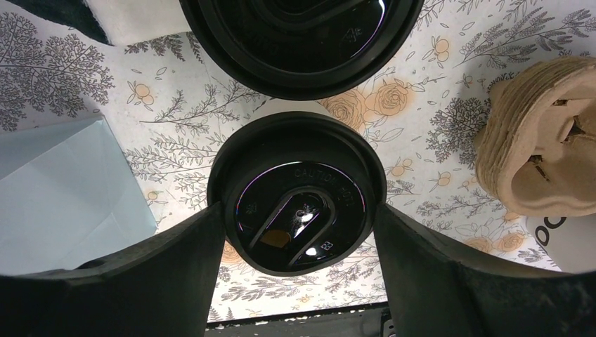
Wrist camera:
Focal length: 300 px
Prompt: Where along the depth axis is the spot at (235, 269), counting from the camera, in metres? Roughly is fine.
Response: 0.32 m

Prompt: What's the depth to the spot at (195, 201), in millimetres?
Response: 277 mm

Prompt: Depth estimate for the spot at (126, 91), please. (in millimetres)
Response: 228 mm

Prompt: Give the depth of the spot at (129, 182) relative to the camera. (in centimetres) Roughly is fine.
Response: 26 cm

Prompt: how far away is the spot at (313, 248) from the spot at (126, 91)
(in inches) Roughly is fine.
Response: 7 in

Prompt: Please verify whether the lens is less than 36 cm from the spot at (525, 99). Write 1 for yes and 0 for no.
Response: 1

